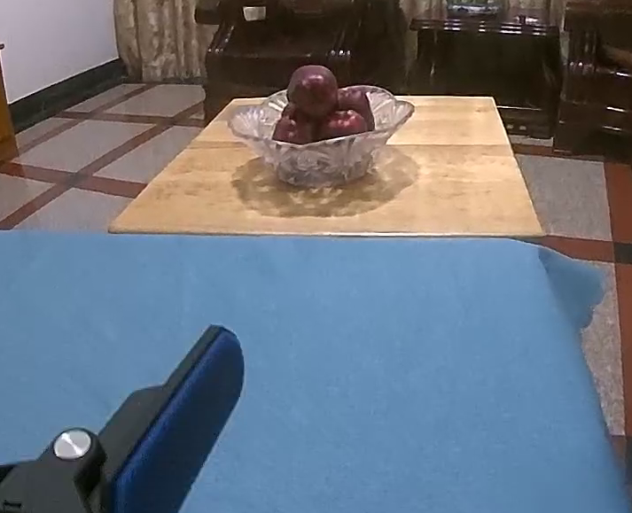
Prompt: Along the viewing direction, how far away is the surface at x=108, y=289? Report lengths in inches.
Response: 23.0in.

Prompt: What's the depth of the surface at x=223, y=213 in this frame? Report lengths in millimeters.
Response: 719mm.

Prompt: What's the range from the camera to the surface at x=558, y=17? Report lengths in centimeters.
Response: 236.3cm.

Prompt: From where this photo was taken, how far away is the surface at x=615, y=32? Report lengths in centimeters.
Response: 204.7cm.

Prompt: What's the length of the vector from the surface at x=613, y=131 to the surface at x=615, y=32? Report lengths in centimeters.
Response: 61.6cm.

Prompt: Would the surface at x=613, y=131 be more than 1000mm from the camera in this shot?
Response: Yes.

